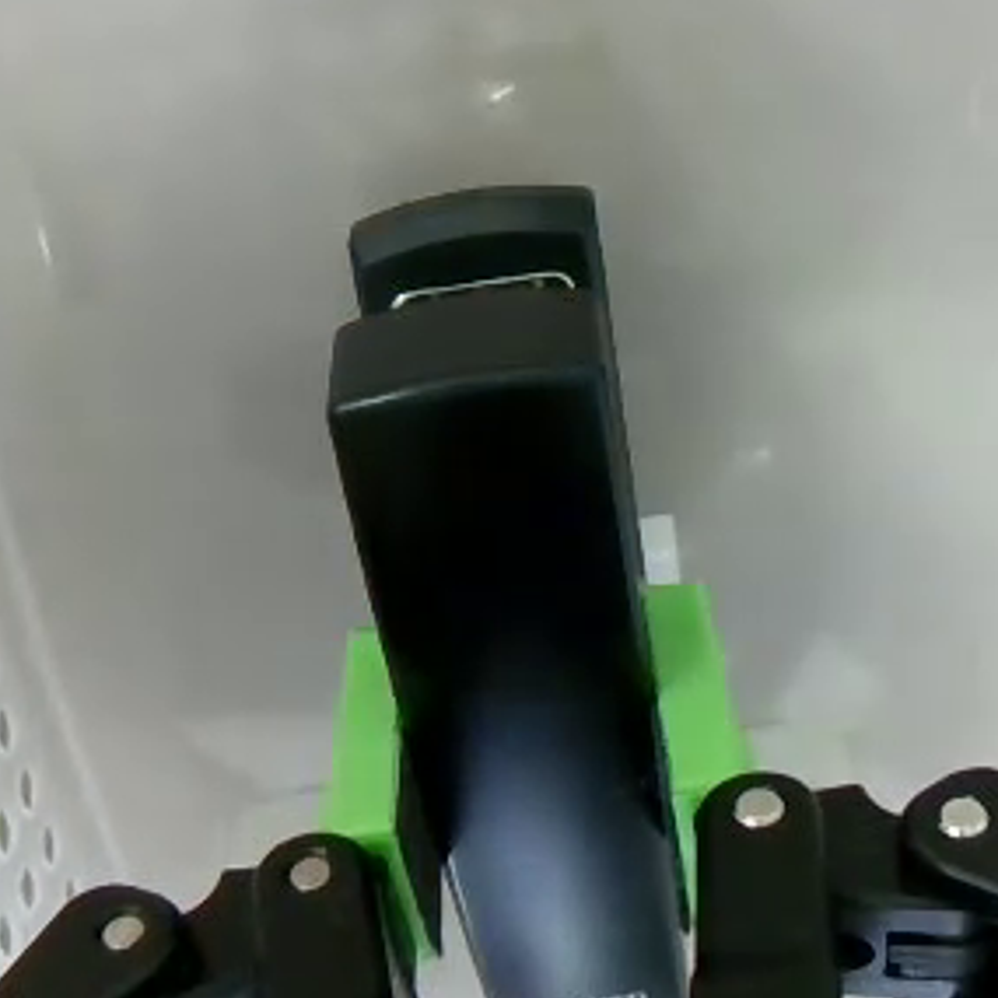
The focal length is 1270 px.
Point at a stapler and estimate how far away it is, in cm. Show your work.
Pixel: (495, 625)
Endpoints: (379, 639), (646, 603)
Span in the image = sqrt((646 - 379)^2 + (639 - 603)^2) = 269 px
Physical span ≈ 2.6 cm
Distance = focal length * physical span / span in the image = 1270 * 2.6 / 269 = 12.3 cm
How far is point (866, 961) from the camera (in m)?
0.100
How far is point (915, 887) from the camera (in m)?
0.097
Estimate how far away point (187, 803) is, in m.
0.207
